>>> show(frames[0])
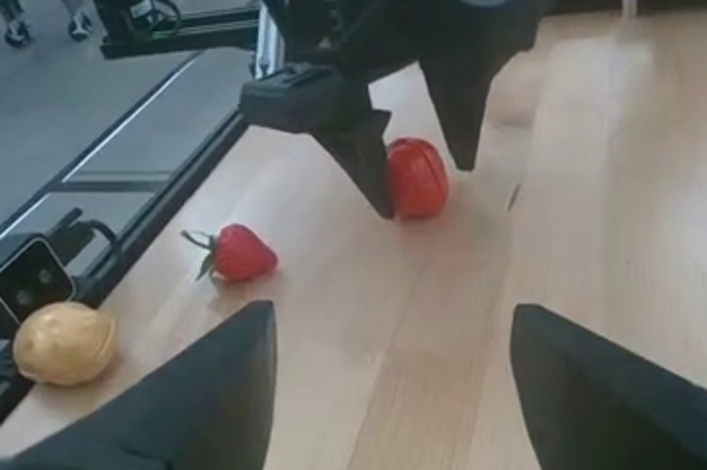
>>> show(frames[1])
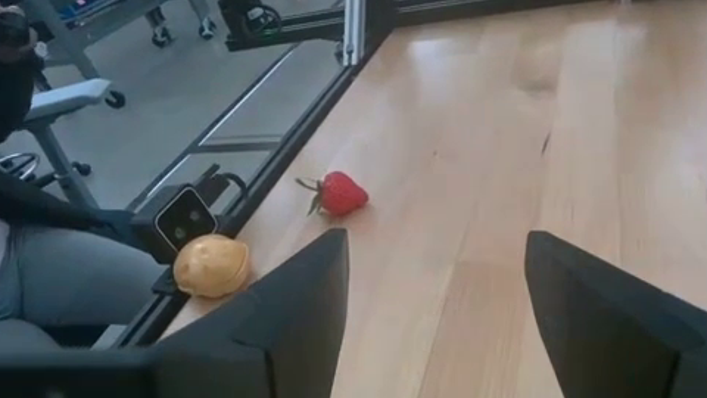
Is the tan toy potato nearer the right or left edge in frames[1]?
left

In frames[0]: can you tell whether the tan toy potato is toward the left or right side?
left

